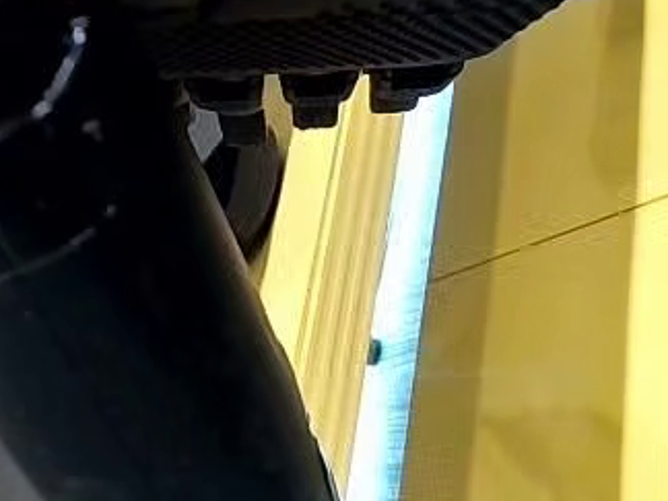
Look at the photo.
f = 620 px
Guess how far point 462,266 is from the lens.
roughly 878 mm

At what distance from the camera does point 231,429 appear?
roughly 62 mm

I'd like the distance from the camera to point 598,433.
roughly 597 mm

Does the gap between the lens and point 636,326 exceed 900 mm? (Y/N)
N

